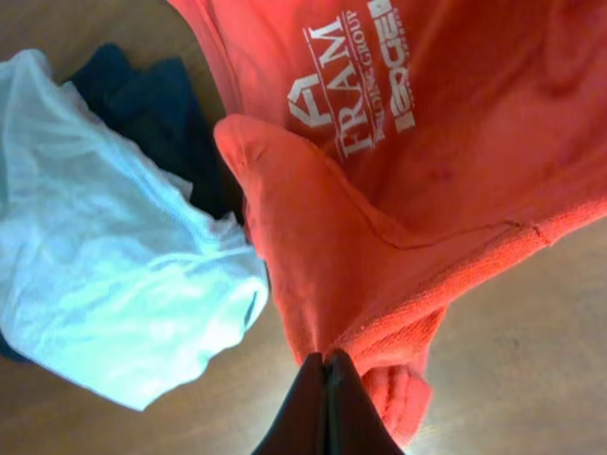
Q: How far is pixel (569, 20) from me, looking through this camera? A rough figure will do.
A: 23 cm
Q: Give me the depth of pixel (187, 353). A rough figure will do.
A: 31 cm
Q: Give me the depth of pixel (115, 169). A rough figure will do.
A: 27 cm
Q: please estimate depth for pixel (77, 153)
A rough figure will do.
A: 27 cm
Q: Of pixel (477, 153) and pixel (191, 346), which sits deeper in the scene?
A: pixel (191, 346)
Q: Distance from pixel (77, 153) to pixel (477, 153)? A rough figure will do.
A: 26 cm
Q: How far is pixel (197, 331) from me, looking through this camera? A rough figure will do.
A: 31 cm
Q: how far is it pixel (197, 331) to pixel (115, 169)
A rough figure will do.
A: 13 cm
